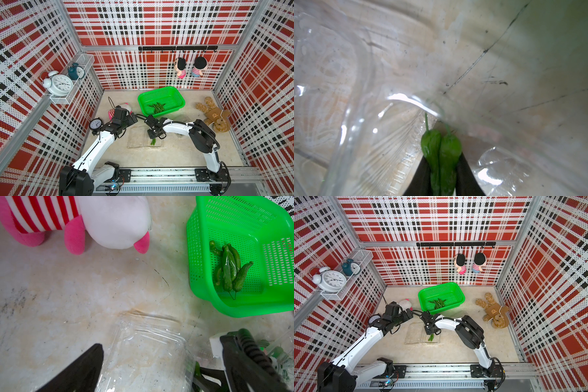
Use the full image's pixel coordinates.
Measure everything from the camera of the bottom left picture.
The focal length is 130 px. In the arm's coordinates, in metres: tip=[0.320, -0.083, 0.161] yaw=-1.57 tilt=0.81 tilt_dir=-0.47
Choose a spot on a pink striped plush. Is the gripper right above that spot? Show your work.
Pink striped plush: at (107, 210)
Where the gripper would land: (126, 326)
Gap right in the picture ≈ -0.049 m
Gap up in the picture ≈ 0.153 m
Picture right, in the arm's axes = (cos(yaw), sin(yaw)) = (cos(-1.57), sin(-1.57)) = (0.001, -1.000)
Picture up, in the arm's axes = (-sin(yaw), cos(yaw)) = (1.000, 0.001)
Move = gap right · picture right + gap up · picture up = -0.049 · (0.001, -1.000) + 0.153 · (1.000, 0.001) = (0.153, 0.049) m
New position = tip + move = (0.320, -0.083) + (0.153, 0.049) = (0.473, -0.034) m
Length of the move = √(0.153² + 0.049²) = 0.161 m
Lined up (within 0.02 m)? 0.161 ≥ 0.02, so no
